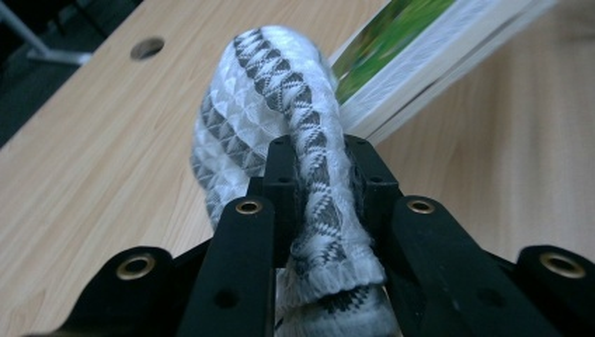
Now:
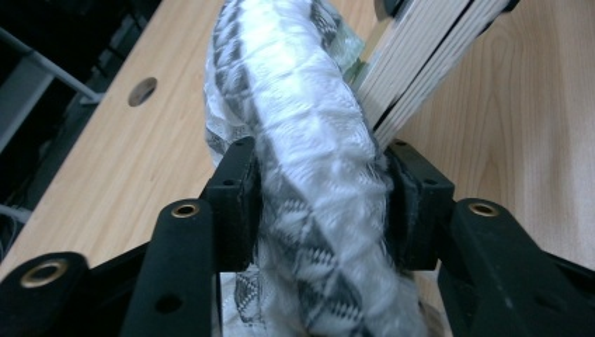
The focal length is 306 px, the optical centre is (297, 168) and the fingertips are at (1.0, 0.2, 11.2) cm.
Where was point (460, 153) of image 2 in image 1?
[436, 145]
